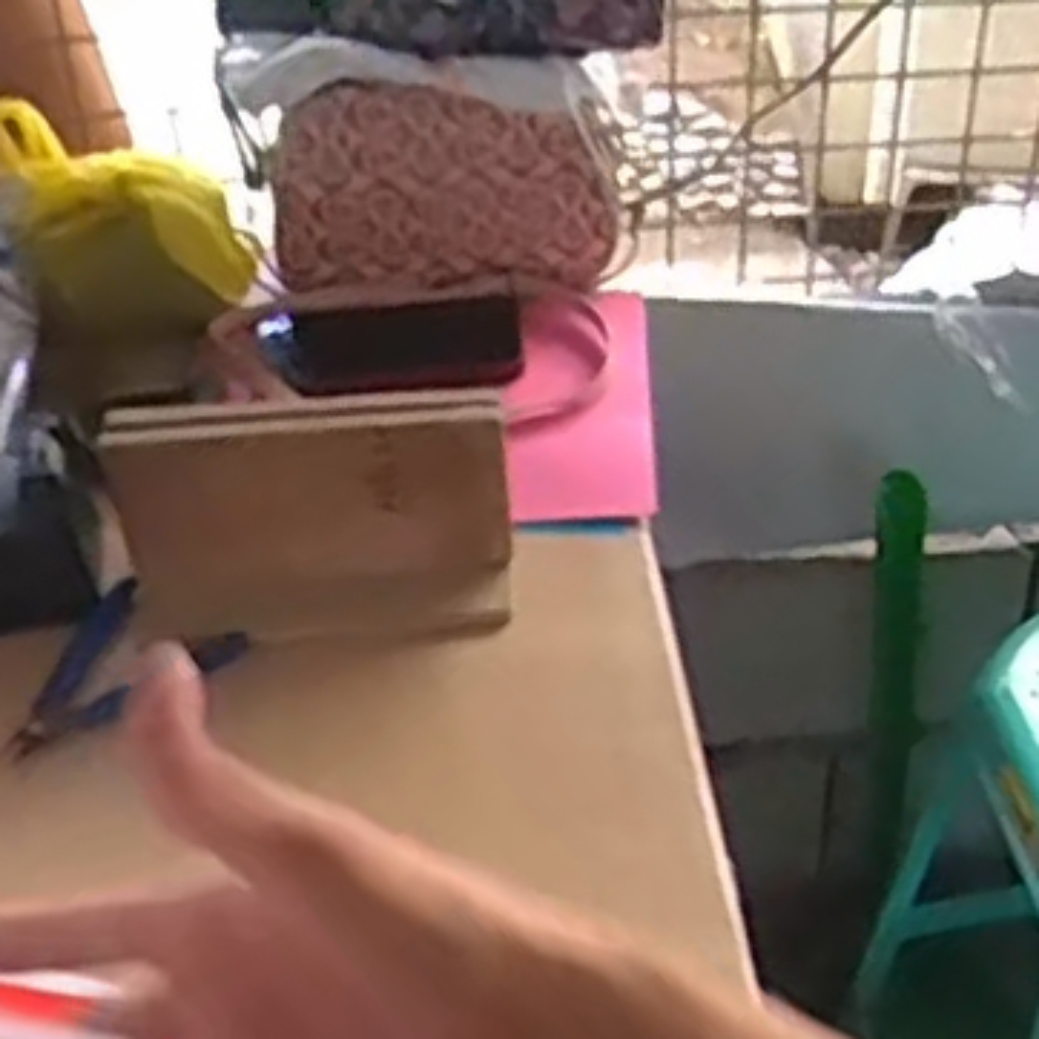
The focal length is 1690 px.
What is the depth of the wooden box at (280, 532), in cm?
87.3
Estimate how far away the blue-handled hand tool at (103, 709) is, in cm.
85.3
